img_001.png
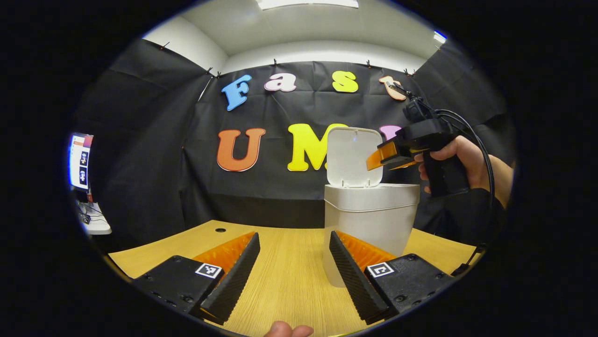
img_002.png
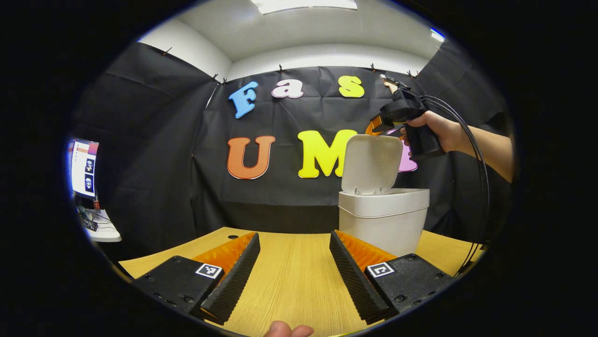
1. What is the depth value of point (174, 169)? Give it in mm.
About 615 millimetres
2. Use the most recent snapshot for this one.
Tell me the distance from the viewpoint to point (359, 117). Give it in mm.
About 820 millimetres
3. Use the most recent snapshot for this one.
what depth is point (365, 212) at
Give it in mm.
About 247 millimetres
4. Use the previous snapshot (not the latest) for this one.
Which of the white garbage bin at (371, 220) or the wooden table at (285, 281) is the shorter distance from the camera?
The white garbage bin
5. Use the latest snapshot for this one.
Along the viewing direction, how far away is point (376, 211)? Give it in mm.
About 238 millimetres
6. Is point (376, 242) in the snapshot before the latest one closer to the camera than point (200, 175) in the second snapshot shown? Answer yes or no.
Yes
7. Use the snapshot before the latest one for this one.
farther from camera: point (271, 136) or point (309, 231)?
Point (271, 136)
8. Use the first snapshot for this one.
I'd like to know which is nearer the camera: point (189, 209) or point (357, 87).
Point (189, 209)
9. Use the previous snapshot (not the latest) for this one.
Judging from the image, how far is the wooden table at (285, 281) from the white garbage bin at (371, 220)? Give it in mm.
About 294 millimetres
